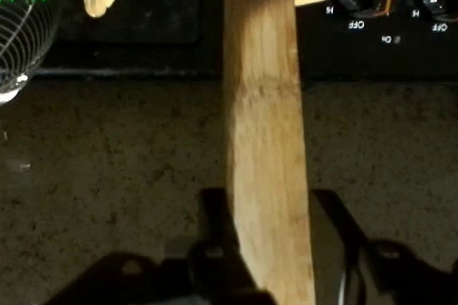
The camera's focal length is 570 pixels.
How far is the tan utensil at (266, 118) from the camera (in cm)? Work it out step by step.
Physical size ~ 2.3 cm
Endpoints: (226, 121), (302, 116)
Size in the image = sqrt((302 - 226)**2 + (121 - 116)**2) = 76 px
Depth = focal length * physical size / size in the image = 570 * 2.3 / 76 = 17.2 cm
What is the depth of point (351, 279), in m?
0.136
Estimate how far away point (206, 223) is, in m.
0.145
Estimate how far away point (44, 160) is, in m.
0.460
